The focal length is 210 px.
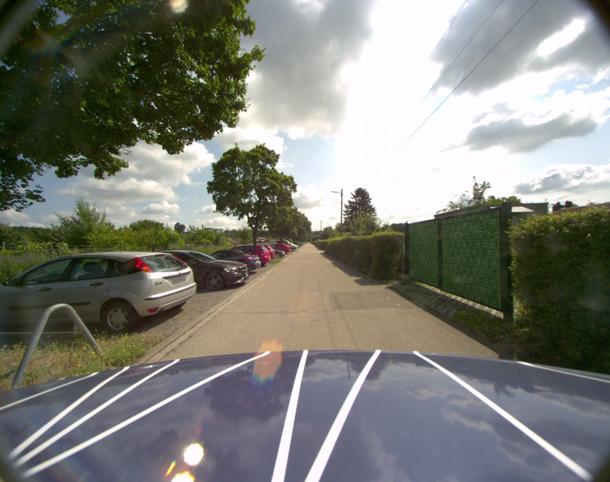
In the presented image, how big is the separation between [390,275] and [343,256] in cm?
776

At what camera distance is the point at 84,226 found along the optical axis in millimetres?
28119

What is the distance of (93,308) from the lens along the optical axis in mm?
3709

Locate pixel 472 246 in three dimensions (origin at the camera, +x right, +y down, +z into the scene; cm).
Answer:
(360, 7, 465)

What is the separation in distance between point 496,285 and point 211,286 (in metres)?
7.53

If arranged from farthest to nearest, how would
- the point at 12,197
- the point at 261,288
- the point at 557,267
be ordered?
1. the point at 261,288
2. the point at 12,197
3. the point at 557,267

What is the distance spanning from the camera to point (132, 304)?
376cm

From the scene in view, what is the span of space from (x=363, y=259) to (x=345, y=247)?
4.91 metres

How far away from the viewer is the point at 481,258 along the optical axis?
14.7ft

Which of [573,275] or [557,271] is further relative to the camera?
[557,271]

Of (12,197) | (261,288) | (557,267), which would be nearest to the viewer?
(557,267)

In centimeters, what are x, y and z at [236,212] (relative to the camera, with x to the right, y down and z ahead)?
(-632, -276, 1940)

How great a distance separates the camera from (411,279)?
7673 mm

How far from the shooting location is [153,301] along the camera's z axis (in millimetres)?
3945

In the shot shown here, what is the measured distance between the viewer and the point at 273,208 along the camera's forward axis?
15388 millimetres

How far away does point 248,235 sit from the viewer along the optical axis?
147 feet

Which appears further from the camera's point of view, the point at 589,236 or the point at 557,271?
the point at 557,271

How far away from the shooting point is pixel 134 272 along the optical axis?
13.2ft

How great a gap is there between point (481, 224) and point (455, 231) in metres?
0.81

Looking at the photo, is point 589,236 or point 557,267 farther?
point 557,267

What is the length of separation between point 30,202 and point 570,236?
21.9ft

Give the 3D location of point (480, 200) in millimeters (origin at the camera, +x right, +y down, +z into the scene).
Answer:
(11878, -2933, 14573)

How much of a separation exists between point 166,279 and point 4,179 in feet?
9.12
